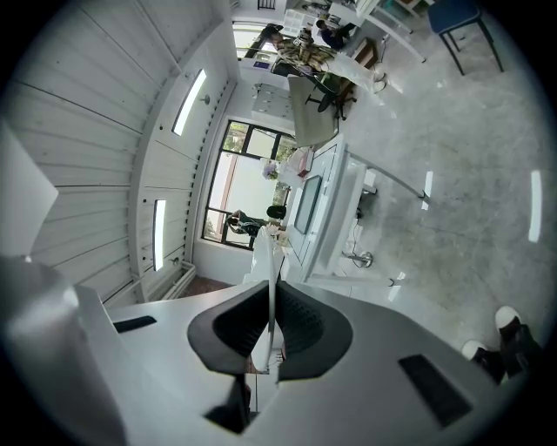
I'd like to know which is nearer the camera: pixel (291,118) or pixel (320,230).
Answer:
The nearer one is pixel (320,230).
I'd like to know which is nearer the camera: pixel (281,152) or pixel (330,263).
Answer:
The nearer one is pixel (330,263).
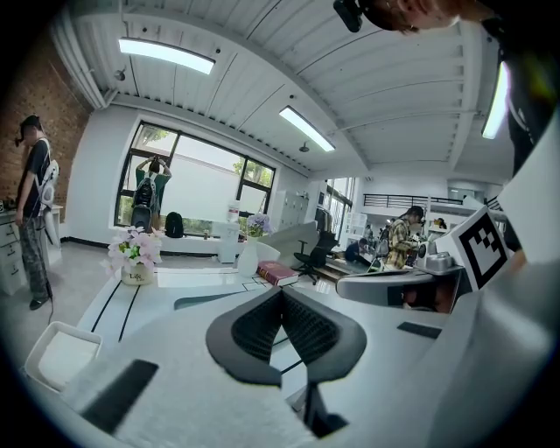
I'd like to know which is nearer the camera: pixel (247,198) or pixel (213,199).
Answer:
The nearer one is pixel (213,199).
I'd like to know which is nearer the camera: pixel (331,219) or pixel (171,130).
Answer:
The nearer one is pixel (171,130).
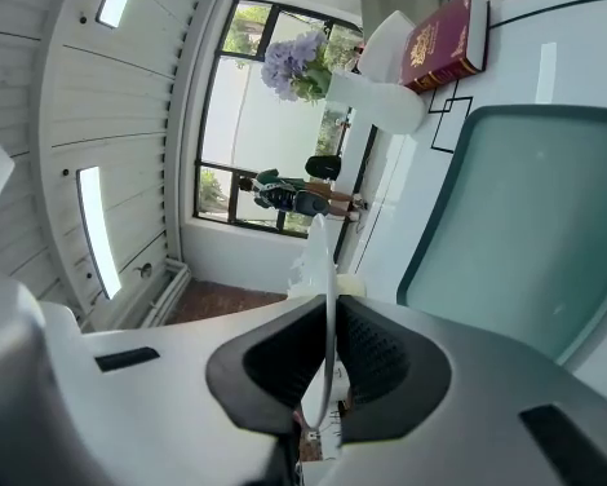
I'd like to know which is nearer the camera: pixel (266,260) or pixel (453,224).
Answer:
The nearer one is pixel (453,224).
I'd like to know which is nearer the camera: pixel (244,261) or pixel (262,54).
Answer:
The nearer one is pixel (262,54).
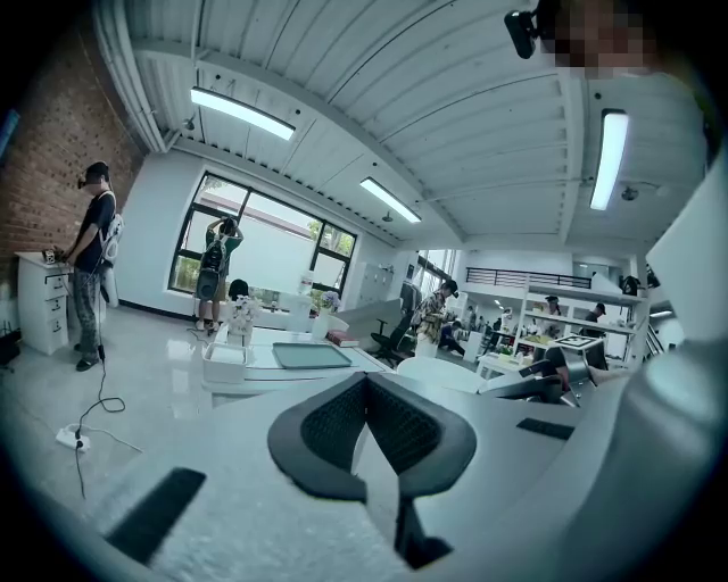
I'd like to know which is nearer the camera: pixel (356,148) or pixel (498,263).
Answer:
The nearer one is pixel (356,148).
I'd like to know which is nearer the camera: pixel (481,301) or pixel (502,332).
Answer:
The nearer one is pixel (502,332).
